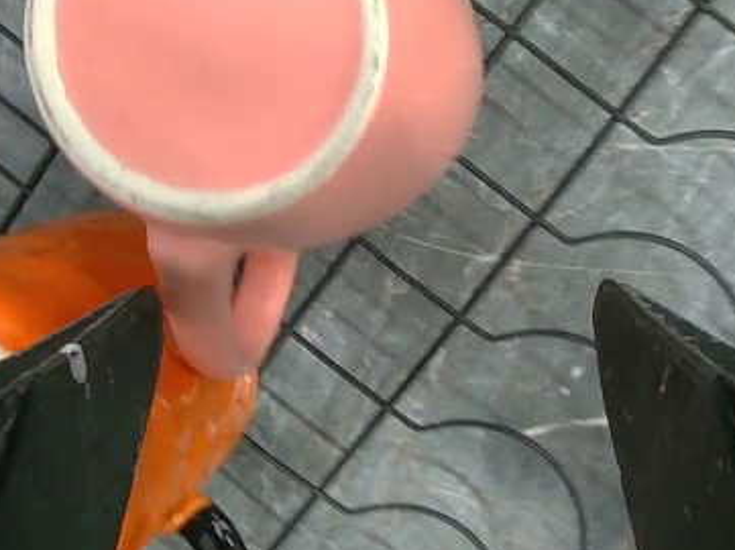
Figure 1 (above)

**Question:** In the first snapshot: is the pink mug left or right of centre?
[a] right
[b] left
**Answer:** [b] left

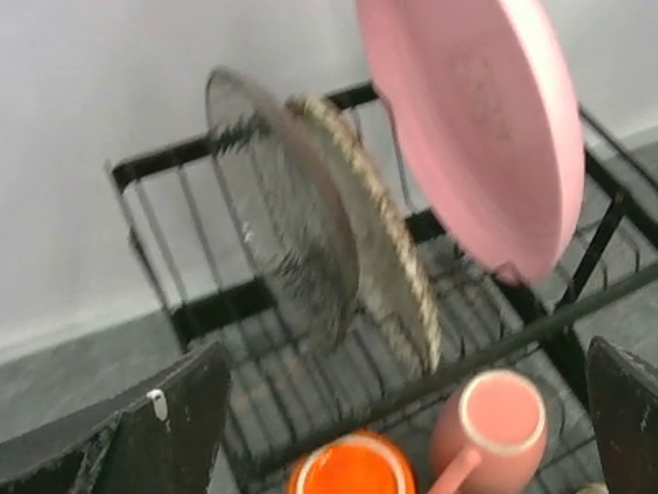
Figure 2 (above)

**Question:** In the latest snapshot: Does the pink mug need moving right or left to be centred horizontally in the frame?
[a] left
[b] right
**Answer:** [a] left

